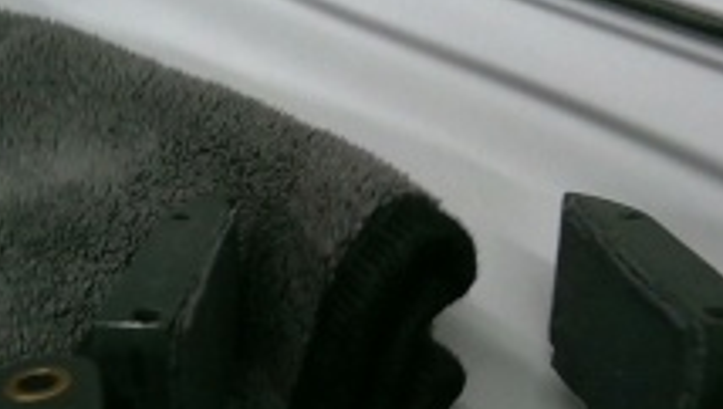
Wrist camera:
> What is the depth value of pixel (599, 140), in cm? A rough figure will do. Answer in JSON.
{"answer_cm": 13}
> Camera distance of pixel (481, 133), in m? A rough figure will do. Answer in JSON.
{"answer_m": 0.14}
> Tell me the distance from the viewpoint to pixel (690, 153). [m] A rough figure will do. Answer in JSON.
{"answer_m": 0.13}
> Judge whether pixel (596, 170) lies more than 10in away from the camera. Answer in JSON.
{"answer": false}
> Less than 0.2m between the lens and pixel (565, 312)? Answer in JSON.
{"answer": true}
